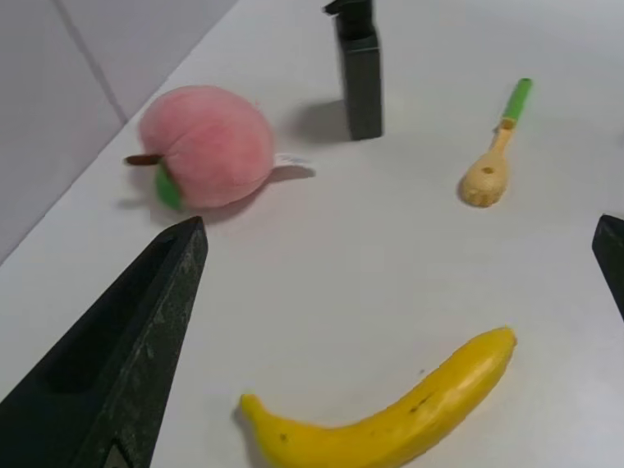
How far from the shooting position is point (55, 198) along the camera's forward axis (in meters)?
0.53

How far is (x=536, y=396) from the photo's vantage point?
35.9 centimetres

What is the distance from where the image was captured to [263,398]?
392mm

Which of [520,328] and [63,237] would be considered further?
[63,237]

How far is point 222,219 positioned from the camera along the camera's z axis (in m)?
0.49

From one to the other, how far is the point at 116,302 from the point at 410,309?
0.34m

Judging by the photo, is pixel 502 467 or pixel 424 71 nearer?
pixel 502 467

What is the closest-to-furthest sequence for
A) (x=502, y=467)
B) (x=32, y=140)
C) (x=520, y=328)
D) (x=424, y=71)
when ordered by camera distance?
(x=502, y=467) → (x=520, y=328) → (x=32, y=140) → (x=424, y=71)

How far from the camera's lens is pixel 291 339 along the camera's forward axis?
41.5 cm

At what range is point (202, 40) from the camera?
0.65 metres

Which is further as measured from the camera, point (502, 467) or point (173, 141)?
point (173, 141)

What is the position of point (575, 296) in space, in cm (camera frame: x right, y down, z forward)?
(20.6, 4.9, 39.6)

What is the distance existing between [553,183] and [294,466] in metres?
0.33

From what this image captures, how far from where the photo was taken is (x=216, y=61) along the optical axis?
626 mm

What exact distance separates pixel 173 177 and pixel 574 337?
0.34 metres

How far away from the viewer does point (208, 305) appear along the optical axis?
44.3 cm

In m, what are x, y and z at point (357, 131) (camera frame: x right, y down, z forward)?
(0.045, -0.099, 0.512)

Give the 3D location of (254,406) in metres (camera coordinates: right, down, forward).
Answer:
(-0.039, 0.118, 0.365)

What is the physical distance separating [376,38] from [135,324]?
0.40 metres

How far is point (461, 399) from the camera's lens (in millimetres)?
333

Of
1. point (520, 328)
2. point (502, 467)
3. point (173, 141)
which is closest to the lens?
point (502, 467)

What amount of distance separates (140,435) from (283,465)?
0.909 ft

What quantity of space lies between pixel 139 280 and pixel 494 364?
0.993ft
